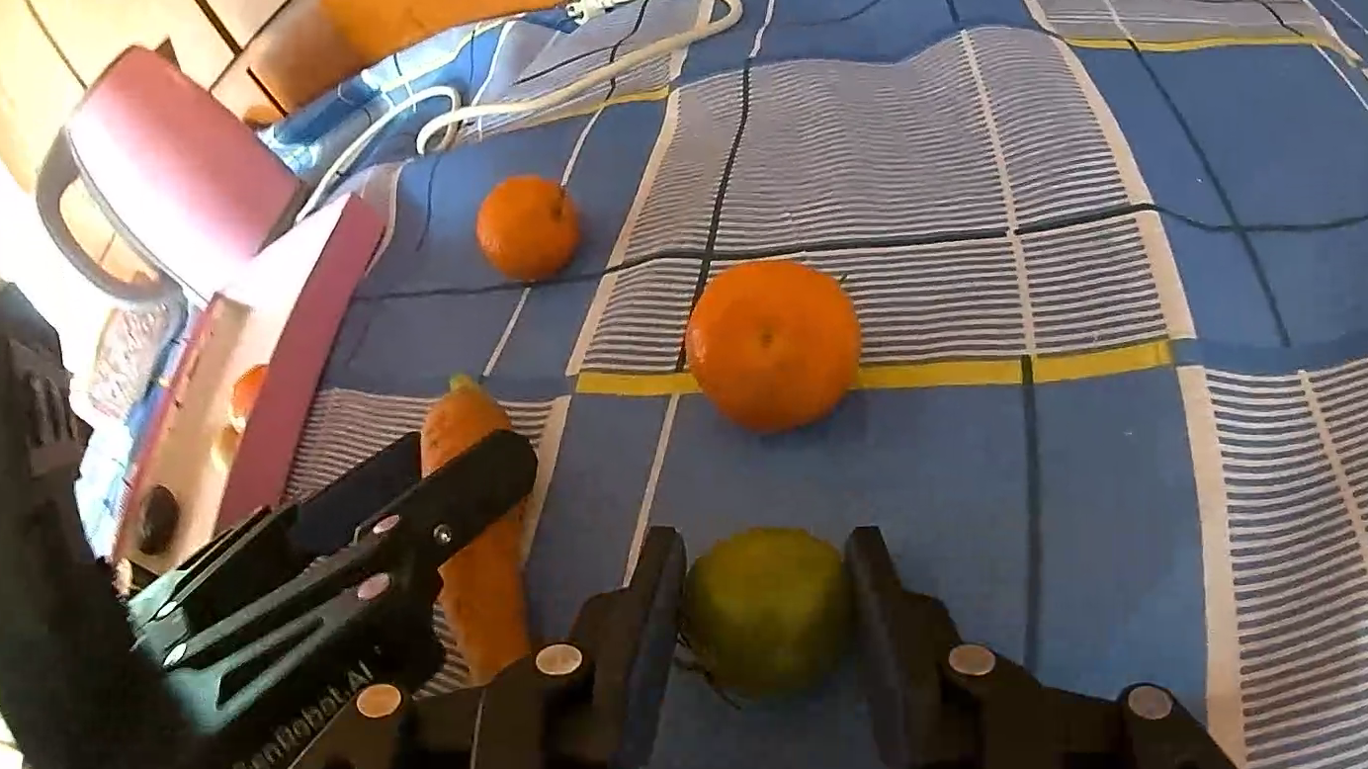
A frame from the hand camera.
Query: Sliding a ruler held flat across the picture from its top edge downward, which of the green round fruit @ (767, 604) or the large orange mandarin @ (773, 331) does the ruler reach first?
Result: the large orange mandarin
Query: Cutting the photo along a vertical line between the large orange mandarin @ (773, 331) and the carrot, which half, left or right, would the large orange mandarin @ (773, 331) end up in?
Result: right
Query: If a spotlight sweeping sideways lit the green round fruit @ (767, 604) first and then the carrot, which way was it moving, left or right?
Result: left
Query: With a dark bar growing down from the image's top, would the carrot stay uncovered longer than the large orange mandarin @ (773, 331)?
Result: yes
